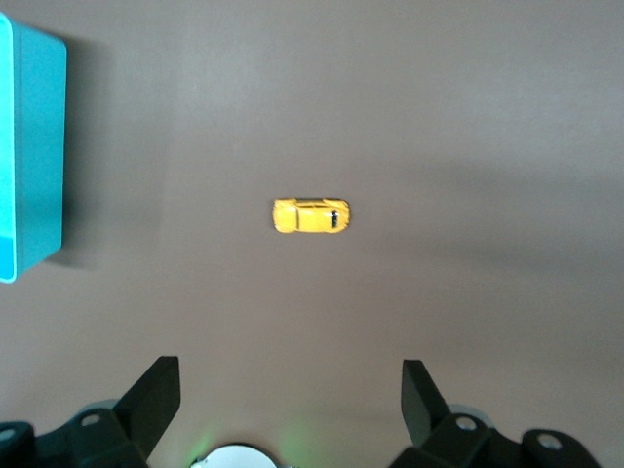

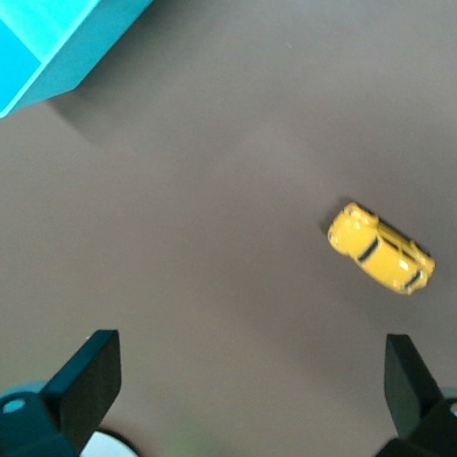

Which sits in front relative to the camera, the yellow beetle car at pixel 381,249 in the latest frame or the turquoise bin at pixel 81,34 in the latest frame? It's the turquoise bin.
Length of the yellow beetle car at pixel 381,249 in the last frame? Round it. About 4 inches, I think.
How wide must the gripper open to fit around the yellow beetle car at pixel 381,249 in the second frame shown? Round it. I'd put it at 2 inches.
